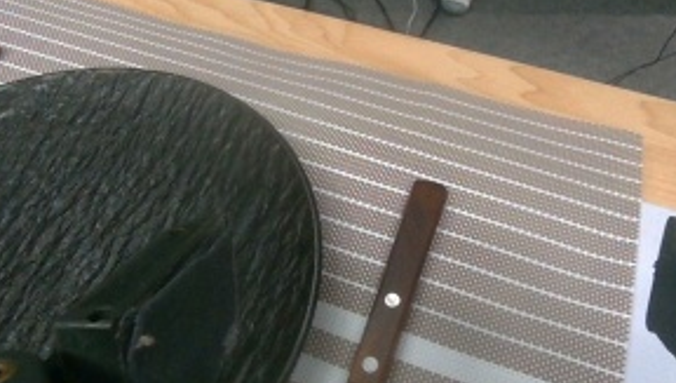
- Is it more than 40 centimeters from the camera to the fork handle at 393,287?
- no
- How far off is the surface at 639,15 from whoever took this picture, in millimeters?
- About 1261 millimeters from the camera.
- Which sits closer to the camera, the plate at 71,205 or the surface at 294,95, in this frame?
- The nearer one is the plate at 71,205.
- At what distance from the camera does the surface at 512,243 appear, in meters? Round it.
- The depth is 0.22 meters.
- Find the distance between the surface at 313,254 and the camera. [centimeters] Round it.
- That's 20 centimeters.
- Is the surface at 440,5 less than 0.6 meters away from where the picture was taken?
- no
